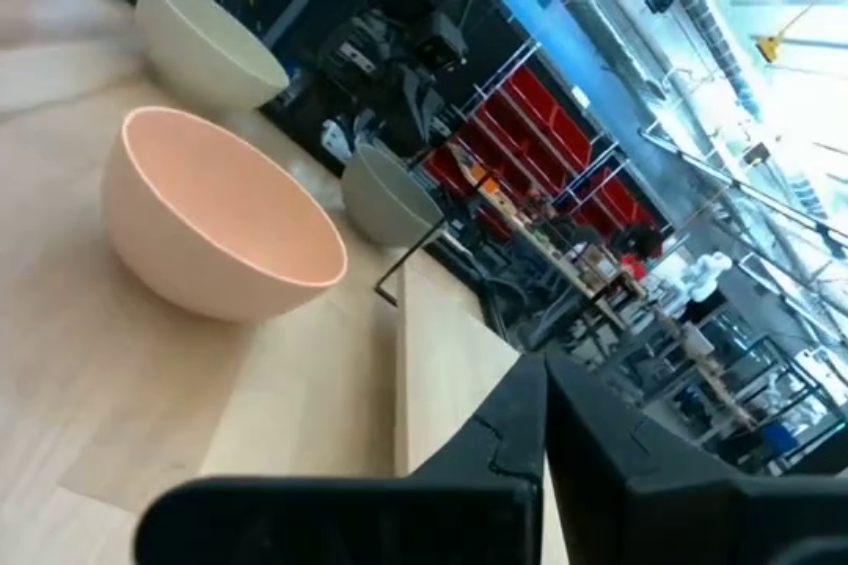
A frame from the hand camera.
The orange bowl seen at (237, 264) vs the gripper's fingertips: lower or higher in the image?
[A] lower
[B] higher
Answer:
[B] higher
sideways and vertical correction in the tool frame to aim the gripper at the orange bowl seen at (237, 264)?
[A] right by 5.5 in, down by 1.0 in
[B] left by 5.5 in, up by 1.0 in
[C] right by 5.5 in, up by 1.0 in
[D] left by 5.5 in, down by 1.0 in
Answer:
[D] left by 5.5 in, down by 1.0 in
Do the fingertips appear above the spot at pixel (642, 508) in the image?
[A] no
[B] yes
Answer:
[B] yes
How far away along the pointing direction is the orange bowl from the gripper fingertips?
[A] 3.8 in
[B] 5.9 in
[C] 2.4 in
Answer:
[B] 5.9 in
